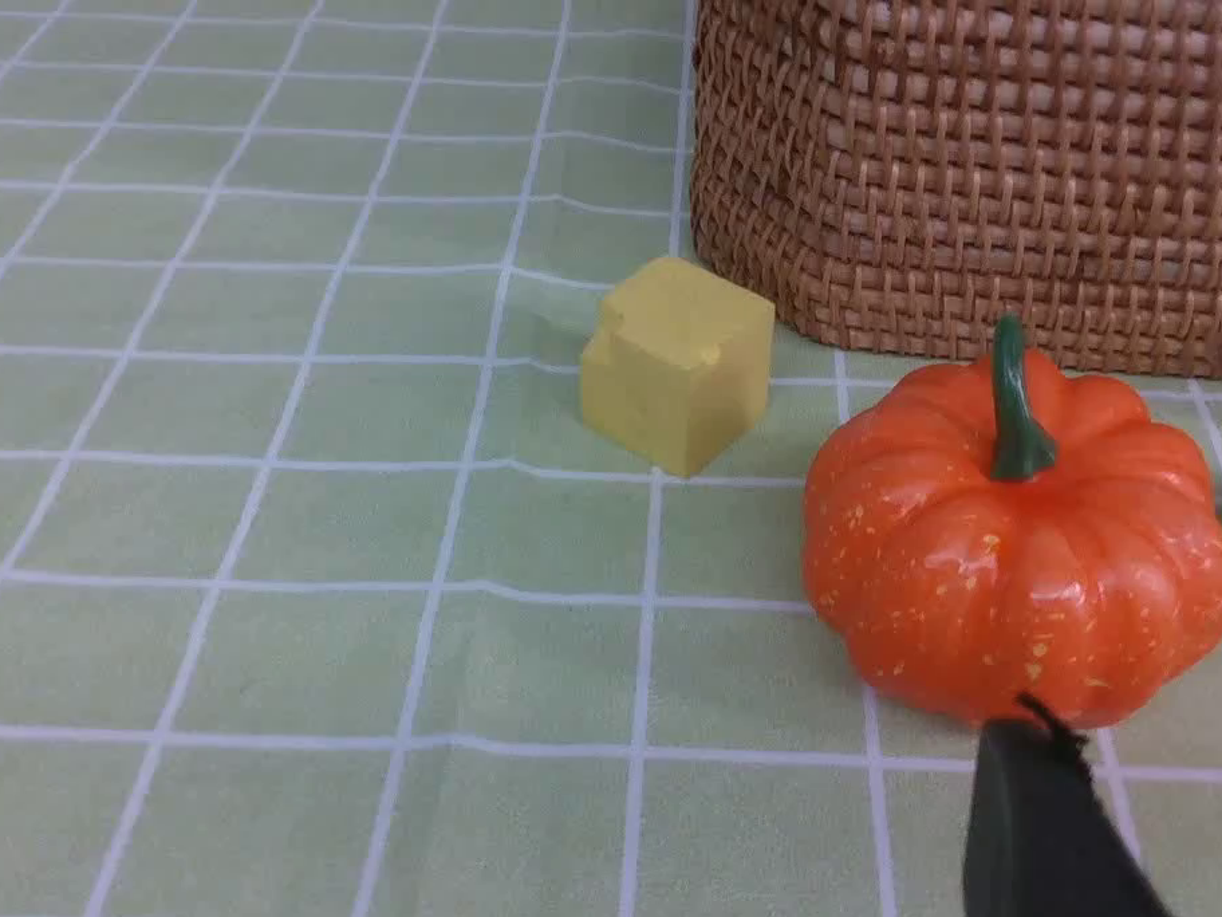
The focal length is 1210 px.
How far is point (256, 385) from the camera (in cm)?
31.8
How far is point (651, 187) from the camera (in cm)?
39.8
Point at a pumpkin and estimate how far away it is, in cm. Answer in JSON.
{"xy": [1019, 550], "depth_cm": 22.2}
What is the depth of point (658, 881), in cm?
22.6
